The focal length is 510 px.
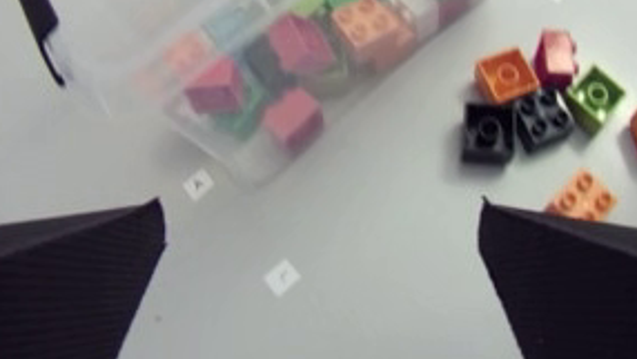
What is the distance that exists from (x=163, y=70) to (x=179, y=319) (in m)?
0.196

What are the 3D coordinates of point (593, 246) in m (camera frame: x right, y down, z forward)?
(0.040, 0.011, 0.067)

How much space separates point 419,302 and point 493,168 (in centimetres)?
9.3

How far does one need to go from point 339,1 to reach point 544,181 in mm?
173

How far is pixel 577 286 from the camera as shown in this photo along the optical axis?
0.071 meters

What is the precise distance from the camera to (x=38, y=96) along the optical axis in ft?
1.258

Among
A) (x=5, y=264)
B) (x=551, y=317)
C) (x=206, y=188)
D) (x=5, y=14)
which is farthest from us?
(x=5, y=14)

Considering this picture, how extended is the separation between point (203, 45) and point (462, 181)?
0.196 m

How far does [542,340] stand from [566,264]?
0.016 metres

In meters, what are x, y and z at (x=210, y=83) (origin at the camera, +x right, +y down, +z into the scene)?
(-0.045, -0.039, 0.203)

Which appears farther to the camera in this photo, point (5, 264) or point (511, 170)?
point (511, 170)

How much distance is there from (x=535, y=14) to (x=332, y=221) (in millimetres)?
208

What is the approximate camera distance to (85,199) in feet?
1.123

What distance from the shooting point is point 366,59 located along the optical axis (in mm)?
285

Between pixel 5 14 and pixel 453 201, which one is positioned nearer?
pixel 453 201

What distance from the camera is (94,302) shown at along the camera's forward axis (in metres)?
0.077

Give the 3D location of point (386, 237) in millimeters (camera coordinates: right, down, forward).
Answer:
(40, 35, 299)

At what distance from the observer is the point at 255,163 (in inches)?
11.53

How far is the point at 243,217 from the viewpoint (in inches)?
12.54

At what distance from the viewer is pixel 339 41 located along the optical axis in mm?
248

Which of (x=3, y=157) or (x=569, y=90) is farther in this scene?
(x=3, y=157)

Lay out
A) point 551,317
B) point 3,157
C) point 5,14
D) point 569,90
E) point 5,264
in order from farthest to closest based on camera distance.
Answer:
point 5,14 → point 3,157 → point 569,90 → point 551,317 → point 5,264

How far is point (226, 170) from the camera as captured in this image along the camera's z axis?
33.1cm
